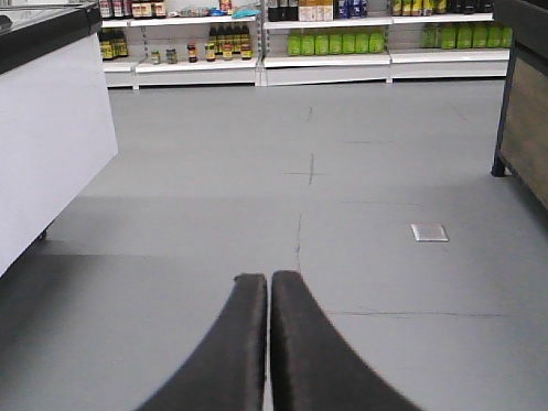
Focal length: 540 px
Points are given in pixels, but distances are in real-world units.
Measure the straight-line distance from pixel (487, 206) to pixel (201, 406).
7.4 feet
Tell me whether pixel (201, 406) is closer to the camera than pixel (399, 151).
yes
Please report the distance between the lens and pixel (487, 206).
7.1 feet
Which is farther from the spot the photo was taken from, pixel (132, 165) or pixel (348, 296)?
pixel (132, 165)
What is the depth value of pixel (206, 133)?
10.1 feet
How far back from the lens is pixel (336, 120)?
10.4 feet
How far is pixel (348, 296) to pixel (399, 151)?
4.0 feet
